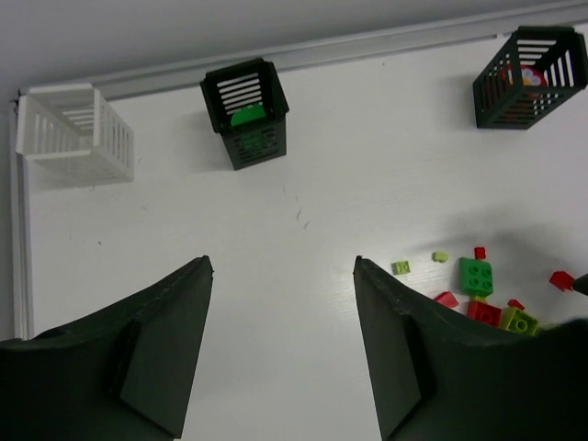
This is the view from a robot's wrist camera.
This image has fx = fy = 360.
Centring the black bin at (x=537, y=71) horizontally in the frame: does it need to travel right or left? left
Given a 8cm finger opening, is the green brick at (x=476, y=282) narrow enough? yep
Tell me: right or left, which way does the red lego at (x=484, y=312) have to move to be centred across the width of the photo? left
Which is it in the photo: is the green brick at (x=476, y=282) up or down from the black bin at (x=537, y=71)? down
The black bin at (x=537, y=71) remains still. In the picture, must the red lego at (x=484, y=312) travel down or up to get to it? up
